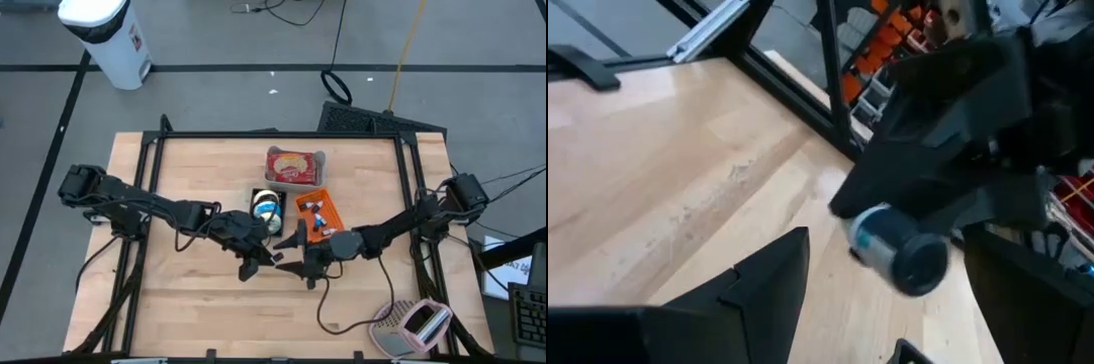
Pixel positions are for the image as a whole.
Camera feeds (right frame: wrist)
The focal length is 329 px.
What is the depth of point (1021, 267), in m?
0.075
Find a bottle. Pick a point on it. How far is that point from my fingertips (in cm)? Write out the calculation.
Where the fingertips would meet: pixel (886, 240), depth ≈ 10.9 cm
Bottle: pixel (895, 247), depth ≈ 8.4 cm
Ahead = object depth - fingertip depth = 8.4 - 10.9 = -2.5 cm
Right of the fingertips ≈ 0.0 cm
Down from the fingertips ≈ -0.2 cm
Total distance = √(ahead² + right² + down²) = √((-2.5)² + 0.0² + (-0.2)²) = 2.5 cm
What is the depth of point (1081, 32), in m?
0.119
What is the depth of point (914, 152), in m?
0.107
